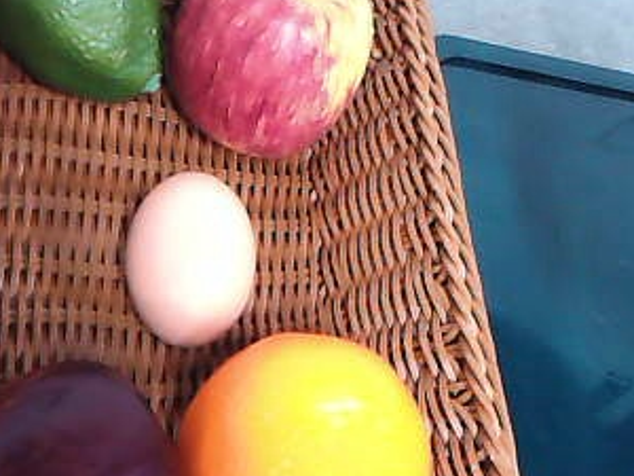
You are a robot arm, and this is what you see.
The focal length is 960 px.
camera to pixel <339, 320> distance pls 35.8 cm
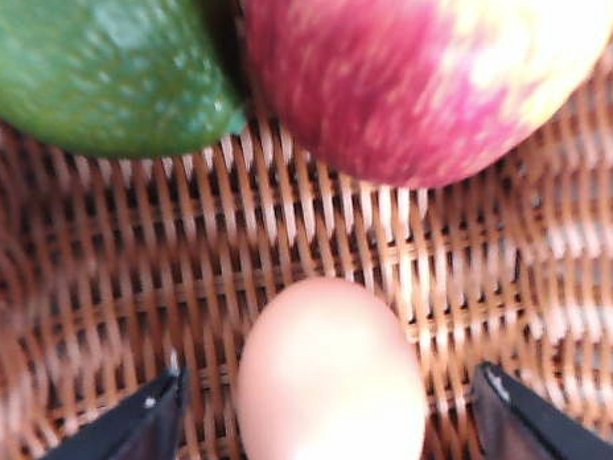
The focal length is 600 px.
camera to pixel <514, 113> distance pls 10.4 cm
